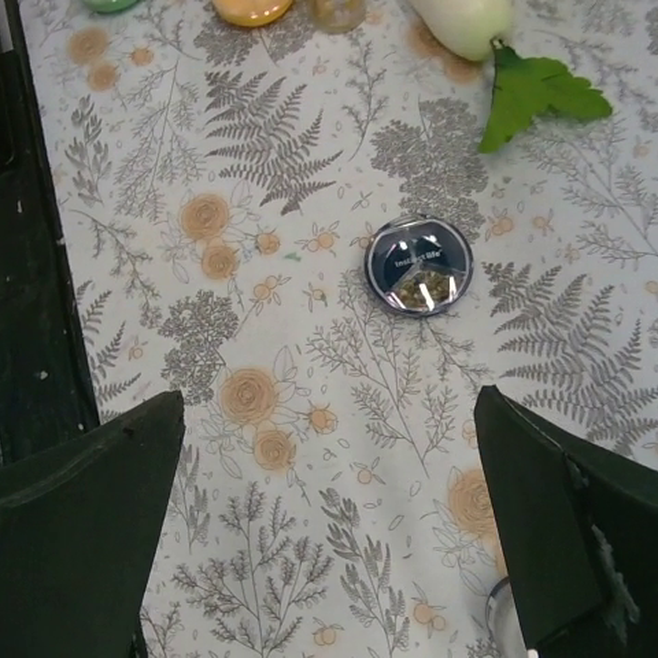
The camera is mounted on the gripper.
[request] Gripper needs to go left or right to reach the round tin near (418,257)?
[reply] Right
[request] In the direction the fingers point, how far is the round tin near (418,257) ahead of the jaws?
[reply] 20 cm
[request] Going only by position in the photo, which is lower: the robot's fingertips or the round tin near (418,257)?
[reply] The robot's fingertips
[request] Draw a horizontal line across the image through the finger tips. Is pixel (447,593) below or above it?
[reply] Below
